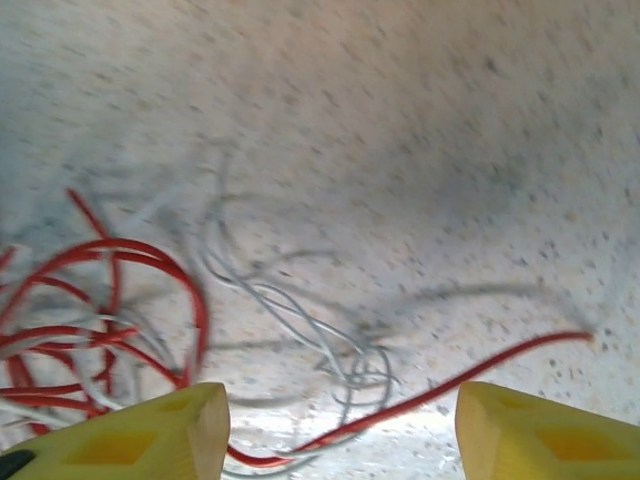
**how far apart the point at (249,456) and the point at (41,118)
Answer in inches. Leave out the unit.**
6.6

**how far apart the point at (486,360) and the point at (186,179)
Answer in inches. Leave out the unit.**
5.3

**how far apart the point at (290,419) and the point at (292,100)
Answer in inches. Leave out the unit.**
4.9

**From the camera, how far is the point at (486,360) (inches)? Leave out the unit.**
6.1

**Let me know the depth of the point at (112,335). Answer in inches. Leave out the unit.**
7.4

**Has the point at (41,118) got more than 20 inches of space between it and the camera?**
no

